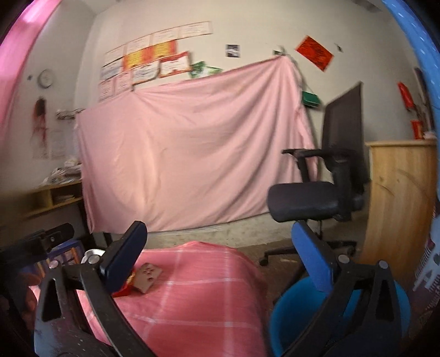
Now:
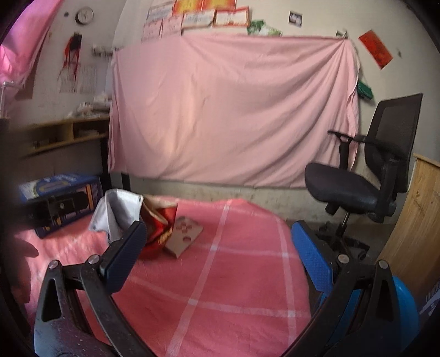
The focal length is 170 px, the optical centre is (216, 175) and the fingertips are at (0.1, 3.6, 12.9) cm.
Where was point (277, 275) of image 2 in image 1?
[221, 296]
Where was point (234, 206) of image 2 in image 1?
[187, 248]
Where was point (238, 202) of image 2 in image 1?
[191, 244]
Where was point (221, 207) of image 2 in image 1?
[176, 251]
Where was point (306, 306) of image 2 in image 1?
[243, 318]
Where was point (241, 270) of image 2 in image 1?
[190, 295]
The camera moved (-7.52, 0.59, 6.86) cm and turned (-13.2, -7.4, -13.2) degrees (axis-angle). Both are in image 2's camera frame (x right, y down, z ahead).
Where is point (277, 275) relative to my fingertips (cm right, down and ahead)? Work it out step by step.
Match in image 1: (221, 296)
Lens distortion: too large to triangulate
Estimated depth ≈ 16.7 cm
Right of the camera ≈ 7.3 cm
Down from the camera ≈ 11.8 cm
From the fingertips = (right, down, depth) - fingertips = (7.3, 11.8, 16.7) - (0.1, 3.6, 12.9) = (7.2, 8.2, 3.8) cm
Is that point where the fingertips would close? no
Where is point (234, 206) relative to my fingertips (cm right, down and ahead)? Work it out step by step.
Match in image 1: (187, 248)
Lens distortion: too large to triangulate
Estimated depth ≈ 30.9 cm
Right of the camera ≈ 3.2 cm
Down from the camera ≈ 5.8 cm
From the fingertips = (right, down, depth) - fingertips = (3.2, 5.8, 30.9) - (0.1, 3.6, 12.9) = (3.1, 2.2, 18.0) cm
Is that point where the fingertips would close? no
